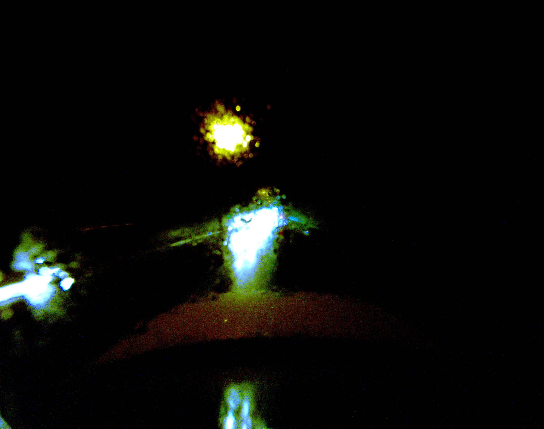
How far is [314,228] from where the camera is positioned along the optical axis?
1823 centimetres

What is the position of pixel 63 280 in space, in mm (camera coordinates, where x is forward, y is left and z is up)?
(2601, 2719, -851)

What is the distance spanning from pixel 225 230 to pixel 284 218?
20.9 metres

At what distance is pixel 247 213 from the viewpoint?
21.7 metres

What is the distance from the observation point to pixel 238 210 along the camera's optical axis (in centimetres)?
2156

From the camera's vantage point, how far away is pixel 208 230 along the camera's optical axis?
18.9 meters

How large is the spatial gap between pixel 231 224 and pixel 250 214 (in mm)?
2179

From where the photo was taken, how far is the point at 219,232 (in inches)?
690

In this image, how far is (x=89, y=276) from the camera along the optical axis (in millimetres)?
2803

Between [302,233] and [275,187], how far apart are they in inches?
505

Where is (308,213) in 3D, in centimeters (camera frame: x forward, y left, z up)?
(2456, -393, -3)

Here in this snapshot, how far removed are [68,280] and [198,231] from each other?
48.4 ft

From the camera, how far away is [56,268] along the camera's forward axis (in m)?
2.61

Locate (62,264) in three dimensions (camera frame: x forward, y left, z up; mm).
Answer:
(2666, 2792, -658)

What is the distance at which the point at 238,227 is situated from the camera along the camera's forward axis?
21.4 m

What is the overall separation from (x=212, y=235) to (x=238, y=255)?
27.8 ft

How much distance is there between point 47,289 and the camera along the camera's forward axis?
2.45m
